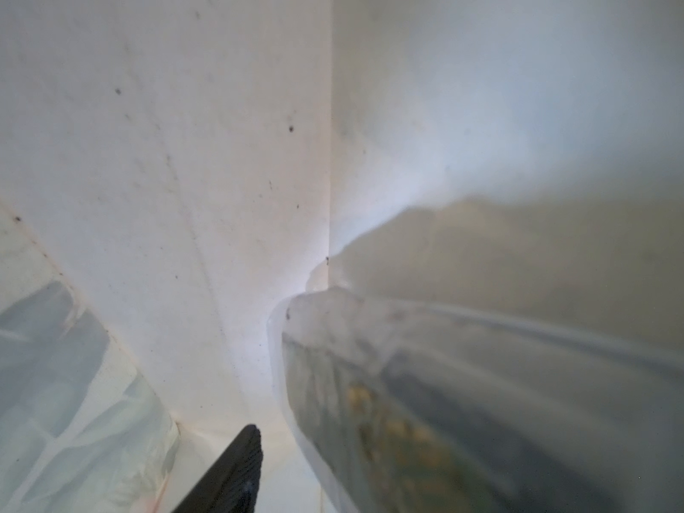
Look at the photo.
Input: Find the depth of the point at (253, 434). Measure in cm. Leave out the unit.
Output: 8.5
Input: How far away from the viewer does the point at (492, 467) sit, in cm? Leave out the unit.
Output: 7.9
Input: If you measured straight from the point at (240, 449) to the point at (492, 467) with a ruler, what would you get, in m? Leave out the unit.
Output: 0.071
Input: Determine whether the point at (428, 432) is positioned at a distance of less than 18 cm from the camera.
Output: Yes.
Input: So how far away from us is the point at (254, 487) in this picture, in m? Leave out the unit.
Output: 0.081
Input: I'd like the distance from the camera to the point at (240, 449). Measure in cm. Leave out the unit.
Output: 7.7
